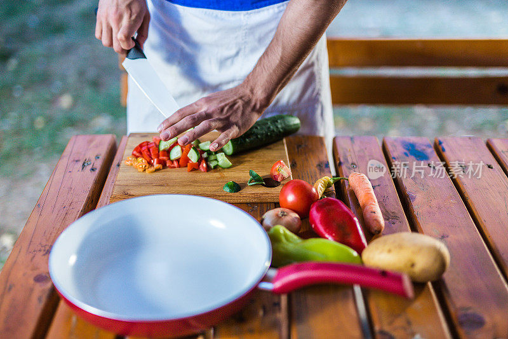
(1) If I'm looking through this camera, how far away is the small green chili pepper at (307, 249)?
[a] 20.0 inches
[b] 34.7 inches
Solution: b
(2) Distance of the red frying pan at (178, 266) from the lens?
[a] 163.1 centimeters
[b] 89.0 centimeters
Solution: b
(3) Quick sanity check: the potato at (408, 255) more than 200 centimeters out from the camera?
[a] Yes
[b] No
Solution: b
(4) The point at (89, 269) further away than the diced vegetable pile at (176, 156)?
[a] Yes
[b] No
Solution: b
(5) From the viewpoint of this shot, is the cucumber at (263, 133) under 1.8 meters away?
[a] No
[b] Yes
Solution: b
